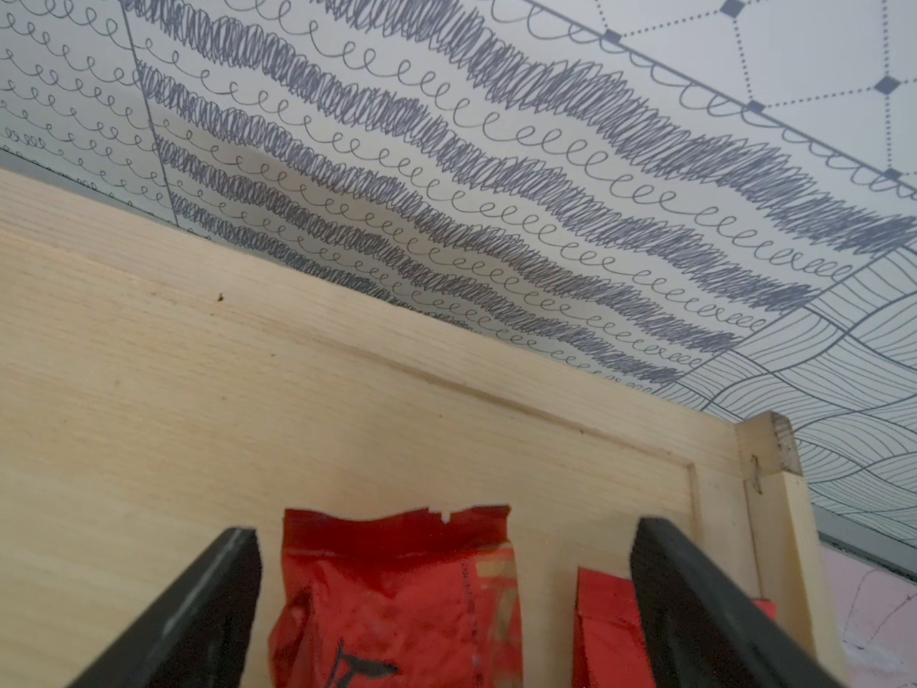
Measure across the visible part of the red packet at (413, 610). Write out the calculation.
Actual size ≈ 5.0 cm
Opposite edges: (282, 613), (518, 609)
Apparent size = √((518 − 282)² + (613 − 609)²) = 236 px
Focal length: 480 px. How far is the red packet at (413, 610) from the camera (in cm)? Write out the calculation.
Distance from the camera = focal length × actual size / apparent size = 480 × 5.0 / 236 = 10.2 cm
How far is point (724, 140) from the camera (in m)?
0.220
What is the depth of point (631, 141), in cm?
23.3
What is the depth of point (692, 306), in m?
0.302
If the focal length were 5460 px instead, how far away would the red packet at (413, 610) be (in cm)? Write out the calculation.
Distance from the camera = focal length × actual size / apparent size = 5460 × 5.0 / 236 = 115.7 cm
